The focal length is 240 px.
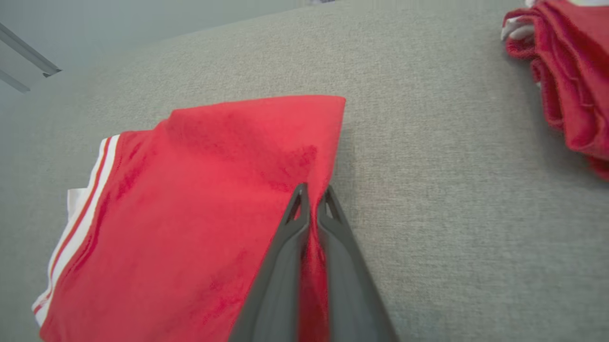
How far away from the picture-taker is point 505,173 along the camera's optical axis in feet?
0.463

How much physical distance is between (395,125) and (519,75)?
102 mm

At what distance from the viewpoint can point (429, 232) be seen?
0.137m

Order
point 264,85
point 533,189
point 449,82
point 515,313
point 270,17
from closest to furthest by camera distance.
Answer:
point 515,313, point 533,189, point 449,82, point 264,85, point 270,17

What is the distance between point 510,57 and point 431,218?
0.153 m

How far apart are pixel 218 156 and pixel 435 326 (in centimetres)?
16.2

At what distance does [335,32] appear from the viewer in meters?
0.247

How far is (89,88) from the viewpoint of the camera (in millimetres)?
329

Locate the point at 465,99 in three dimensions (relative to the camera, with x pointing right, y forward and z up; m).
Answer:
(0.118, 0.171, 0.053)

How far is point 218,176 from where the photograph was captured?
0.515 ft

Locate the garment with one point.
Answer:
[191,190]

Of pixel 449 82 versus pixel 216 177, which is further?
pixel 449 82

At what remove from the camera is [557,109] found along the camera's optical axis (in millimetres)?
132

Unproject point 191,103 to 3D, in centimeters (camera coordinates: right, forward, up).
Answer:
(-11.6, 23.9, 6.9)

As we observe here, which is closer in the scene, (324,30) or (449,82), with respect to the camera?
(449,82)

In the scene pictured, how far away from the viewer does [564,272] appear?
0.114 m

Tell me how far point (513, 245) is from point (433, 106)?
0.338 ft

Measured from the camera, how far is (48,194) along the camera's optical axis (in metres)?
0.234
